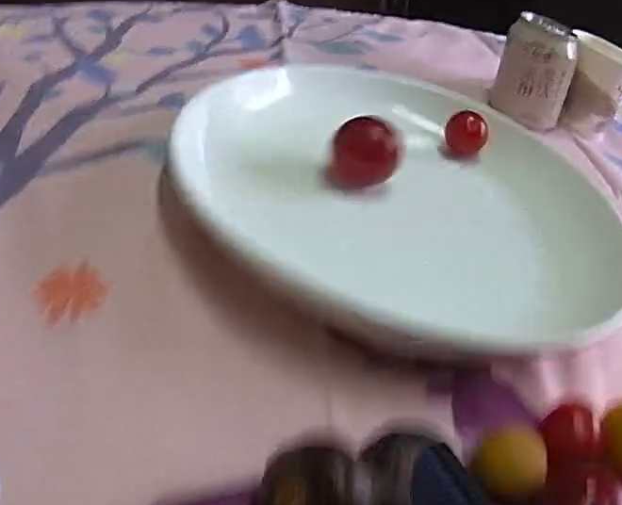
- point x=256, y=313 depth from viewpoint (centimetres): 23.9
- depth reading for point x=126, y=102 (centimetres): 36.0
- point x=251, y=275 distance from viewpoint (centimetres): 25.3
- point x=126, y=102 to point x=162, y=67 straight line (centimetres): 7.0
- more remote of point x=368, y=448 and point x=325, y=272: point x=325, y=272
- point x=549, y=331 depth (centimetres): 25.2
